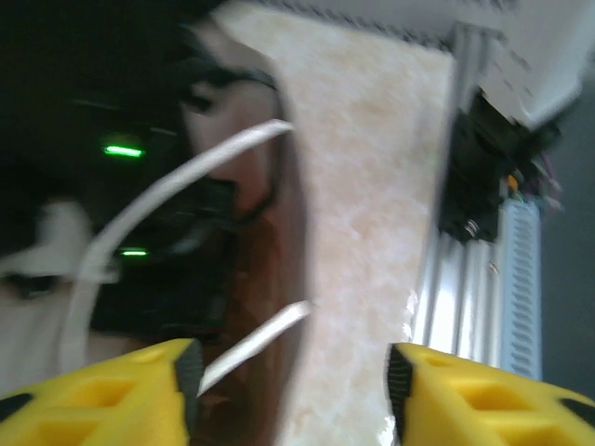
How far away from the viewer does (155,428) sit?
71 millimetres

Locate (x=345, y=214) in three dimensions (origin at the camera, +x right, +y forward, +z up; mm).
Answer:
(64, 435, 14)

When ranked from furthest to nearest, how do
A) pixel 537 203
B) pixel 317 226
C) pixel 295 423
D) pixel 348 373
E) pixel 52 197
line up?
pixel 537 203, pixel 317 226, pixel 348 373, pixel 295 423, pixel 52 197

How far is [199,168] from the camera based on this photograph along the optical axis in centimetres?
14.6

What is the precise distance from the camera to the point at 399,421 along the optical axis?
0.091 m

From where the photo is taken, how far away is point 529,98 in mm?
308

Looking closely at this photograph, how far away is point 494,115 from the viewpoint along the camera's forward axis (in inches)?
14.06

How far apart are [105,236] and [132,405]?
0.104 metres

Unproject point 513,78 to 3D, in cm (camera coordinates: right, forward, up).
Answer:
(19.1, 31.0, 12.7)

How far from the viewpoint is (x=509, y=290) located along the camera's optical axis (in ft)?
1.306

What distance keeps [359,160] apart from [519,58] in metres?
0.211

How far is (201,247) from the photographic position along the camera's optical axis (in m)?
0.177

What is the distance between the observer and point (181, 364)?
8.5 centimetres

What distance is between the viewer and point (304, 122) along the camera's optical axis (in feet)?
1.640

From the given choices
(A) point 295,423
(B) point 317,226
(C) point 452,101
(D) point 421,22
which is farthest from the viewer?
(D) point 421,22

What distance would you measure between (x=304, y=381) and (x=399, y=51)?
514 millimetres

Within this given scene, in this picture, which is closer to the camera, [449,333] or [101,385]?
[101,385]

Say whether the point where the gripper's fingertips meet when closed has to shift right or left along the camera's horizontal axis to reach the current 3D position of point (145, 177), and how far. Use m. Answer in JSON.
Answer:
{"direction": "left", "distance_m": 0.051}

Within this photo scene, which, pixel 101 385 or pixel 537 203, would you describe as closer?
pixel 101 385

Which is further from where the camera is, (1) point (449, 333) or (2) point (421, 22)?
(2) point (421, 22)

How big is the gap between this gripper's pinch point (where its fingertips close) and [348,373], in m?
0.285

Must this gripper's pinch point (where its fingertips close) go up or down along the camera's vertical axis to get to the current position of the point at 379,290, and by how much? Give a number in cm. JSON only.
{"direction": "down", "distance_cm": 3.5}

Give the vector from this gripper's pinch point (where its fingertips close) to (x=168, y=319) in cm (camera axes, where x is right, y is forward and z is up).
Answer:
(-6.2, 8.8, -1.2)

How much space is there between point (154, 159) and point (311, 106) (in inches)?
16.81

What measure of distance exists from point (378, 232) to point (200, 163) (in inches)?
12.34

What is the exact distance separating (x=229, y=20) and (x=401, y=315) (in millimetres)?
528

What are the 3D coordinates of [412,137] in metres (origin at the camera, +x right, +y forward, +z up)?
(0.165, 0.497, 0.121)
